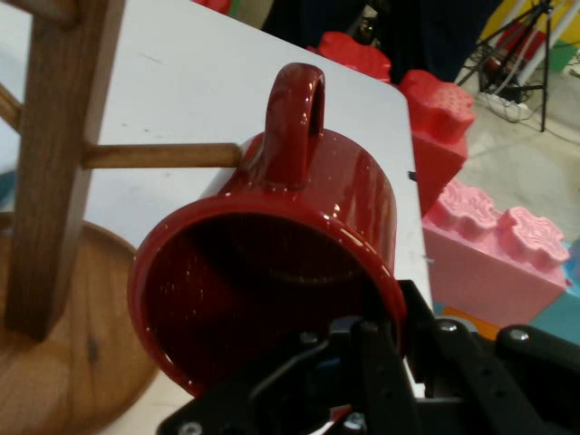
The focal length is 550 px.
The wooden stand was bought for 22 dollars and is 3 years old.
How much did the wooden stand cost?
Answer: 22 dollars
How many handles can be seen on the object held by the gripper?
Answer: One
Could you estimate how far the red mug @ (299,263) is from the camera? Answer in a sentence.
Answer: Along the camera's viewing axis, the red mug @ (299,263) is 0.231m out.
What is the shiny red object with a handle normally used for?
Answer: Holding drinks
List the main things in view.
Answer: Red mug, wooden stand with pegs, white table, black gripper, red and pink toy-like blocks, tripod
